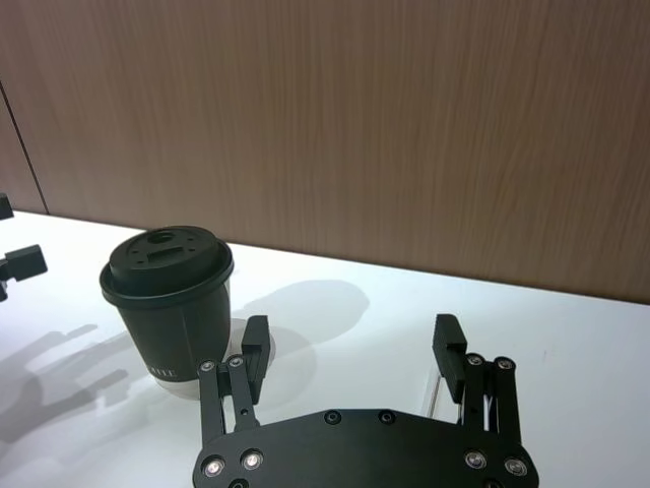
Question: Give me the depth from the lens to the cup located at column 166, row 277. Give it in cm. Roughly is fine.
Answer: The cup located at column 166, row 277 appears at a camera distance of 25 cm.

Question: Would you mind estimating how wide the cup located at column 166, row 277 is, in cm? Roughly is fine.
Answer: Width-wise, the cup located at column 166, row 277 comes in at 8 cm.

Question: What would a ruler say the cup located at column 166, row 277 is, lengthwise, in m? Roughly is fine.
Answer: Measured along its longest side, the cup located at column 166, row 277 is about 0.12 m.

